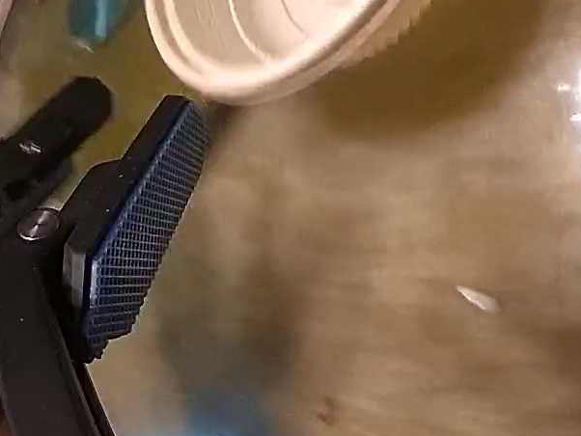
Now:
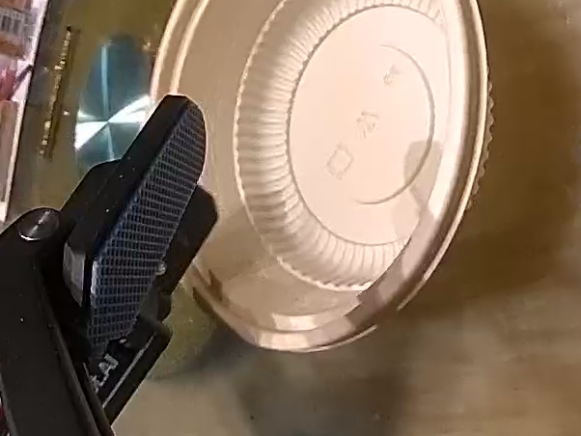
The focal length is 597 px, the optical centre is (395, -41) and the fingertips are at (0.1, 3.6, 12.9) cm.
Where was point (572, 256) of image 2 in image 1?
[520, 85]
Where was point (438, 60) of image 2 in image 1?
out of view
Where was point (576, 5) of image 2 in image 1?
out of view
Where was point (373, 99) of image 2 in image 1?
out of view
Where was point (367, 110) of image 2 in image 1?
out of view
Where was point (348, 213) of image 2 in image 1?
[317, 8]
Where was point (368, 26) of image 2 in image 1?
out of view
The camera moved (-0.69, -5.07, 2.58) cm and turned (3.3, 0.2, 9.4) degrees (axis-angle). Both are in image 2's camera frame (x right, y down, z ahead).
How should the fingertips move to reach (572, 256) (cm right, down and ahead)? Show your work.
Same point in image 1: (520, 85)
Lens distortion: too large to triangulate
Estimated depth ~ 17.3 cm
Right of the camera ~ 5.8 cm
Down from the camera ~ 9.8 cm
Offset = (right, down, depth) - fingertips = (5.8, 9.8, 17.3) - (0.1, 3.6, 12.9) = (5.7, 6.2, 4.4) cm
If I closed now, would that point be between the fingertips? no
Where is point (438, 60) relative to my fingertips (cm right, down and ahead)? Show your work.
Same point in image 1: out of view, so can't triangulate
Estimated depth ~ 19.1 cm
Right of the camera = (x - centre x) * depth / focal length = (438 - 395) * 19.1 / 597 = 1.4 cm
Down from the camera = (y - centre y) * depth / focal length = (60 - (-41)) * 19.1 / 597 = 3.2 cm
Offset = (right, down, depth) - fingertips = (1.4, 3.2, 19.1) - (0.1, 3.6, 12.9) = (1.3, -0.4, 6.2) cm
If I closed now, would that point be between the fingertips? no
